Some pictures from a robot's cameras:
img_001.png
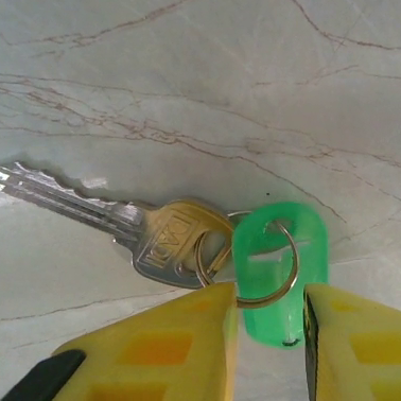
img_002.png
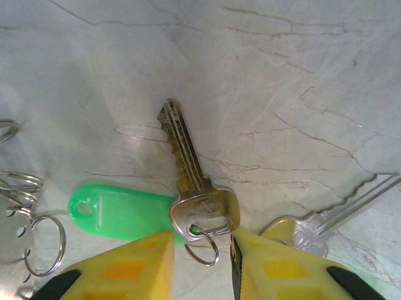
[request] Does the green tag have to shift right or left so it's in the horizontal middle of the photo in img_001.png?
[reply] left
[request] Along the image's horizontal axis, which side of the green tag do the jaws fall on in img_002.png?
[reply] right
